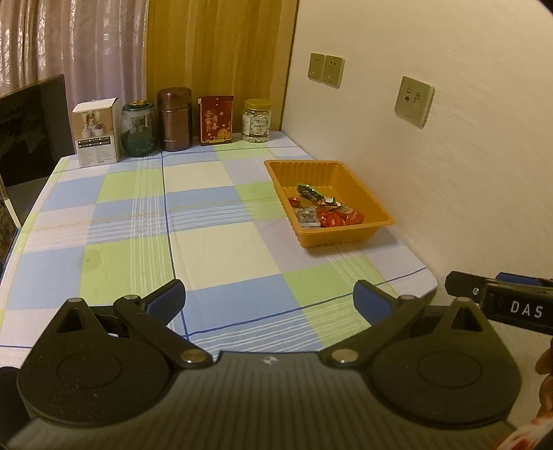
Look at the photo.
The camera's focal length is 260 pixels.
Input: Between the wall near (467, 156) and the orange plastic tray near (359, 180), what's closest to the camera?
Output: wall
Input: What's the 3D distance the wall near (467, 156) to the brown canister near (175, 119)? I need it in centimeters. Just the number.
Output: 75.6
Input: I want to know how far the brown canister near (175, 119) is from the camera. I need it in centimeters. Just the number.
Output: 71.0
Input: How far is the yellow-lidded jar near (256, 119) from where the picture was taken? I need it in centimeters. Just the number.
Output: 81.6
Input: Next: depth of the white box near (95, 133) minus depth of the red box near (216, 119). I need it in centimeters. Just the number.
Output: -17.3
